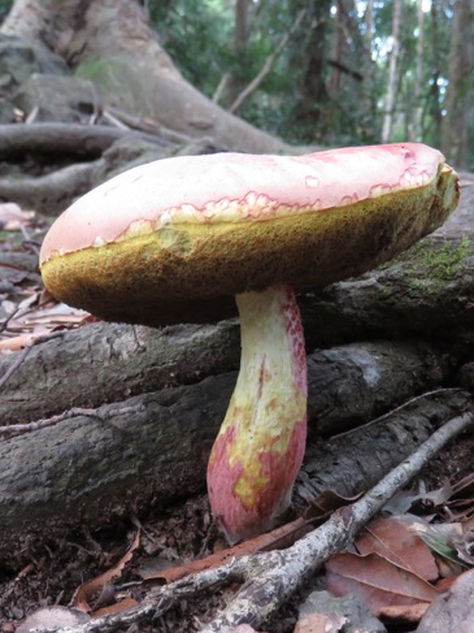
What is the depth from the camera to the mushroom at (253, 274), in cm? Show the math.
Edges: (50, 227), (443, 225)
Real size across the line of sight ≈ 8.4 cm
Apparent size = √((443 − 50)² + (227 − 225)²) = 393 px
Focal length ≈ 710 px
Distance from the camera = focal length × real size ÷ apparent size = 710 × 8.4 ÷ 393 = 15.2 cm
